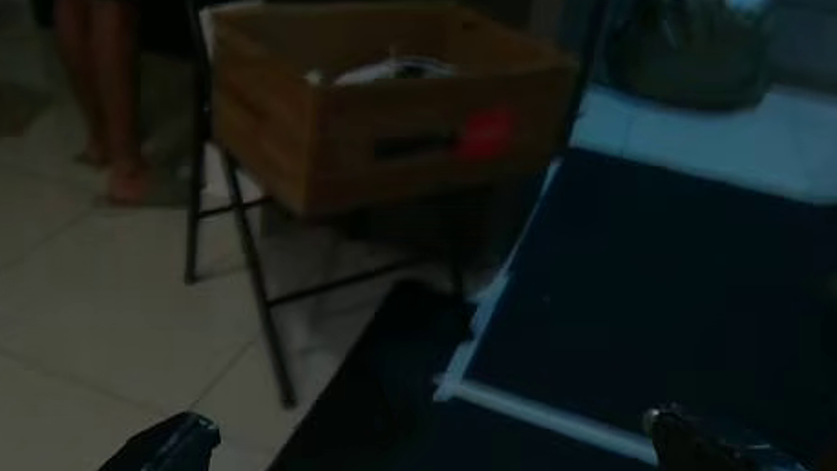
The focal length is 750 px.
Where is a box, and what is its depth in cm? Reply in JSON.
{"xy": [331, 148], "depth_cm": 92.5}
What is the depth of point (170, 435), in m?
0.097
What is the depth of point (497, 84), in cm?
100.4
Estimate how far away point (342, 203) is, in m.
0.988
